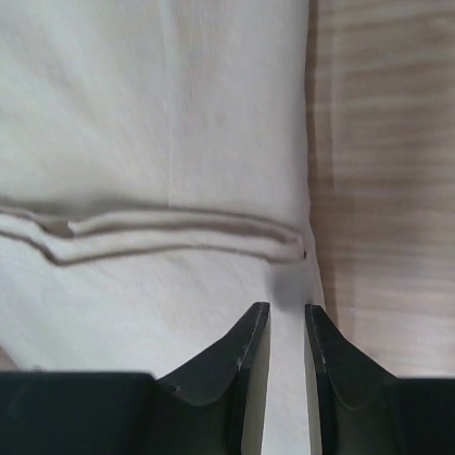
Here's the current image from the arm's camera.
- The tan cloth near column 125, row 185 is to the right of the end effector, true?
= no
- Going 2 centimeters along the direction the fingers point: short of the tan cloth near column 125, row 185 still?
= yes
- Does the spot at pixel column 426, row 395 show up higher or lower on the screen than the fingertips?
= lower
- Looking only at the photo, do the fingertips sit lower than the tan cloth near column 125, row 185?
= yes
